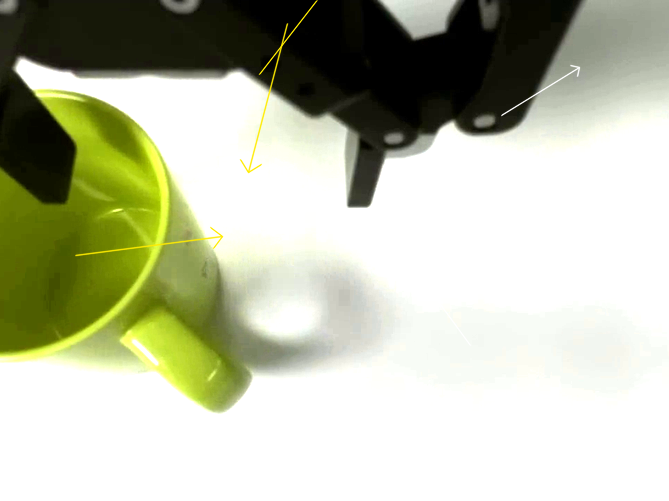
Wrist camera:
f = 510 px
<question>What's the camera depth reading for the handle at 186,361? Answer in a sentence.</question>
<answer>The depth is 16.6 centimeters.</answer>
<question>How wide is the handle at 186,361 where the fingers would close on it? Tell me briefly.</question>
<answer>Roughly 1.7 centimeters.</answer>
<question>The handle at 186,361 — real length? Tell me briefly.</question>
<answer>Probably 4.5 centimeters.</answer>
